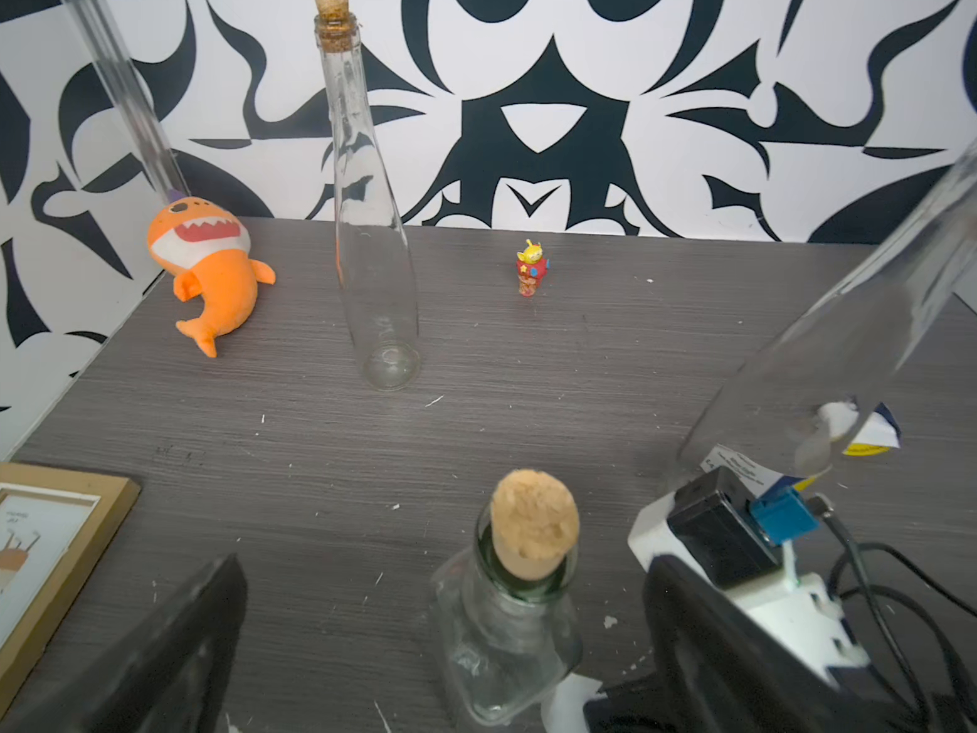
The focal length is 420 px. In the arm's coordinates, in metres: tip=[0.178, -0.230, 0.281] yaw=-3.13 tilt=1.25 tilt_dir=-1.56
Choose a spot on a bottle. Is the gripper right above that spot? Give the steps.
Bottle: at (362, 193)
Where the gripper would land: (428, 721)
Offset right in the image: about -0.057 m
Offset up in the image: about 0.282 m
Image right, in the arm's axes = (cos(yaw), sin(yaw)) = (cos(-3.13), sin(-3.13)) = (-1.000, -0.012)
Image up, in the arm's axes = (-sin(yaw), cos(yaw)) = (0.012, -1.000)
Move = offset right * image right + offset up * image up = -0.057 * (-1.000, -0.012) + 0.282 * (0.012, -1.000) = (0.060, -0.281) m
Goal = tip + move = (0.178, -0.230) + (0.060, -0.281) = (0.238, -0.511) m
Distance to move = sqrt(0.060^2 + (-0.281)^2) = 0.287 m
Lined up (within 0.02 m)? 0.287 >= 0.02, so no
